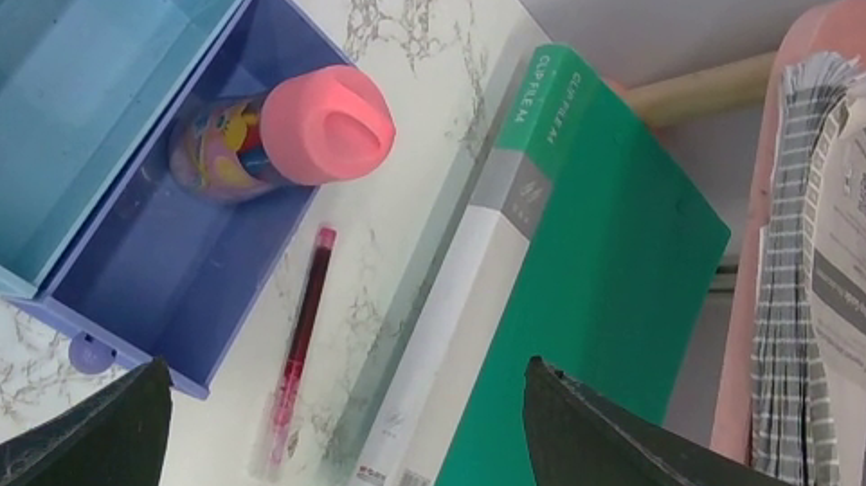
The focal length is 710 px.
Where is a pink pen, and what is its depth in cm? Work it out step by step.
Pixel: (303, 333)
Endpoints: (268, 478), (325, 227)
Apparent span = √((325 − 268)² + (478 − 227)²) = 257 px
True span ≈ 14.1 cm
Distance = focal length × true span / apparent span = 710 × 14.1 / 257 = 39.0 cm
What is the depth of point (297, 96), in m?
0.252
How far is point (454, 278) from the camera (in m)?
0.406
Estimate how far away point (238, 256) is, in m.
0.330
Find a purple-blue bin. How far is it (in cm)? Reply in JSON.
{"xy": [166, 269], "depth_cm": 34.5}
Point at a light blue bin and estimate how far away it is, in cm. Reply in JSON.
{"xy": [2, 134], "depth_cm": 30.5}
